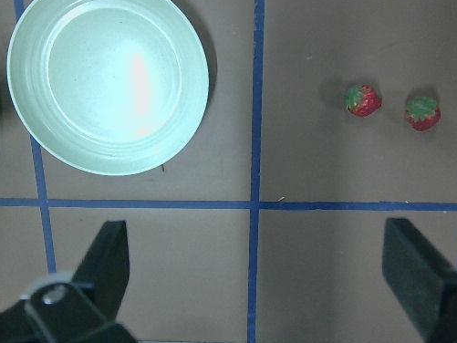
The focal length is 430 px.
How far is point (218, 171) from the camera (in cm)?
46.5
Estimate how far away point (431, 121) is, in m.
0.411
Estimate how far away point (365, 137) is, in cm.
44.8
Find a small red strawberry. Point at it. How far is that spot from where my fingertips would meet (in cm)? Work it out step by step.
Where the fingertips would meet: pixel (255, 228), depth: about 15.9 cm
Small red strawberry: pixel (361, 98), depth: about 41.0 cm
Forward = object depth - fingertip depth = 41.0 - 15.9 = 25.1 cm
Right of the fingertips: about 12.0 cm
Down from the fingertips: about -6.3 cm
Straight-line distance = sqrt(forward^2 + right^2 + down^2) = sqrt(25.1^2 + 12.0^2 + (-6.3)^2) = 28.5 cm
